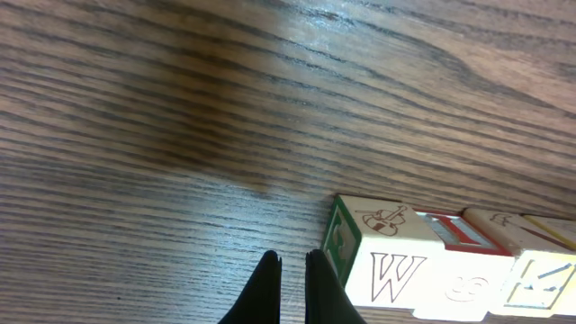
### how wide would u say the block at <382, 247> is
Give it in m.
0.044 meters

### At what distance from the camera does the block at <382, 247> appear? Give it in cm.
9.3 centimeters

